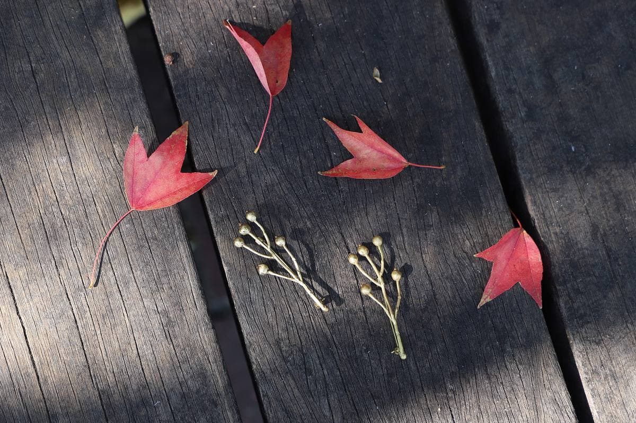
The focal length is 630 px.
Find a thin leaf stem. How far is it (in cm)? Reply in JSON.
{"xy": [102, 247], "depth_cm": 29.5}
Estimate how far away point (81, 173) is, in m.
0.30
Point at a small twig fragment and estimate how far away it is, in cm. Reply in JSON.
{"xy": [274, 255], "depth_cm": 29.3}
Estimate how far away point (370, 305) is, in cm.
30.1
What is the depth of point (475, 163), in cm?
30.5
